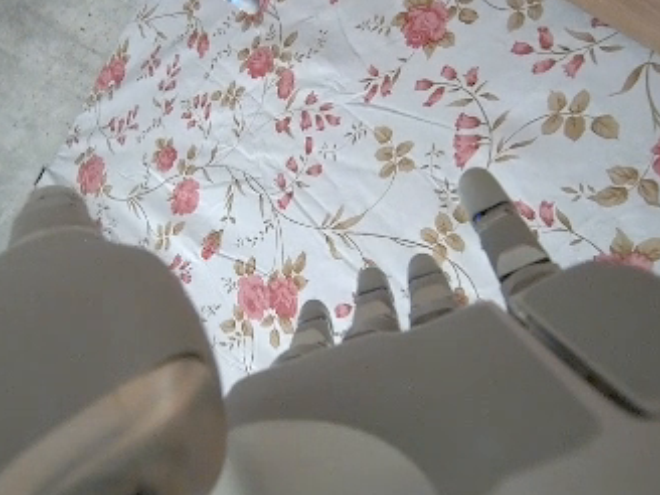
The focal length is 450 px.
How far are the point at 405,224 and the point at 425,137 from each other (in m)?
0.093

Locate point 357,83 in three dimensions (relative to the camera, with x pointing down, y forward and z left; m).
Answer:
(-0.189, 0.562, -0.030)

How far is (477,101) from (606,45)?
11.7cm

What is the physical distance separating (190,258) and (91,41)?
613mm

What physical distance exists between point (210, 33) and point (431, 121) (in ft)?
1.293

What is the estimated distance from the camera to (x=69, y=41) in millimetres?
888

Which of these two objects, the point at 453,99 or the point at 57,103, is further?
the point at 57,103

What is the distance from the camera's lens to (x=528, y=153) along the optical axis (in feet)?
1.565

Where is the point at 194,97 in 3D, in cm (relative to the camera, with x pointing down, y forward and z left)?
(-22.1, 68.1, 22.0)

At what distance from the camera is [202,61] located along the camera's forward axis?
0.684m

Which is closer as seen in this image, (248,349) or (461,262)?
(461,262)

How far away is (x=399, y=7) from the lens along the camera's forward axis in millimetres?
551

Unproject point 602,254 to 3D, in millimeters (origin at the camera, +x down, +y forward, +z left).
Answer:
(5, 441, -238)

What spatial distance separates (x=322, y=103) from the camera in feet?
1.900

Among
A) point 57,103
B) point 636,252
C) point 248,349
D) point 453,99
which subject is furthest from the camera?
point 57,103

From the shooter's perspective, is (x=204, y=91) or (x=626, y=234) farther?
(x=204, y=91)

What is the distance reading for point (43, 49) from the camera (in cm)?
86.3

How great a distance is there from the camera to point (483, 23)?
0.511 meters

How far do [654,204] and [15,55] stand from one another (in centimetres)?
107.1

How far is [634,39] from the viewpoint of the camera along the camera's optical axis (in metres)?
0.451

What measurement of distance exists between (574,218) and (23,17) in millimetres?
990

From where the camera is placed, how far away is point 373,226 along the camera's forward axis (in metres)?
0.530

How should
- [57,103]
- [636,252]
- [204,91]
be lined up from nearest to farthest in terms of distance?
1. [636,252]
2. [204,91]
3. [57,103]
